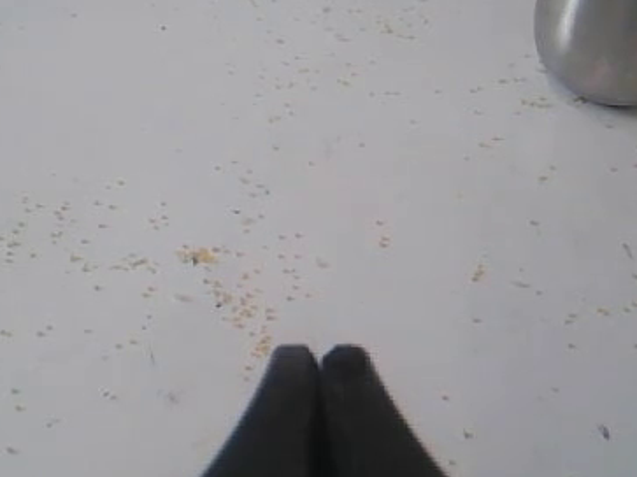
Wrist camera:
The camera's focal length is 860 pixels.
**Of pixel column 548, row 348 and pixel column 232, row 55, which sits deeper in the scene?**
pixel column 232, row 55

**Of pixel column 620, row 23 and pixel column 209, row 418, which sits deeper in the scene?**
pixel column 620, row 23

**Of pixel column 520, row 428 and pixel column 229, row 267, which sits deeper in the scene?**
pixel column 229, row 267

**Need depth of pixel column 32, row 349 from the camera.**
approx. 10.8 inches

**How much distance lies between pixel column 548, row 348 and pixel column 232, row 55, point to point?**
approx. 8.0 inches

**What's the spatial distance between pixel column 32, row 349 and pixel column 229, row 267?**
approx. 2.7 inches

